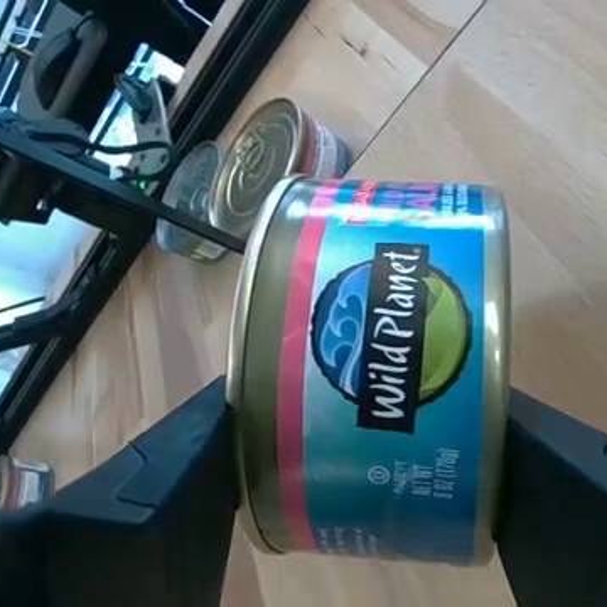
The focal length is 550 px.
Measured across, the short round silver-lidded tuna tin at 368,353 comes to 4.4 cm.
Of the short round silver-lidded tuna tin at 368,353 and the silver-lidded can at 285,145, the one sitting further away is the silver-lidded can.
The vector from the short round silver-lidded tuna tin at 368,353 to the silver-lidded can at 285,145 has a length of 22.9 cm.
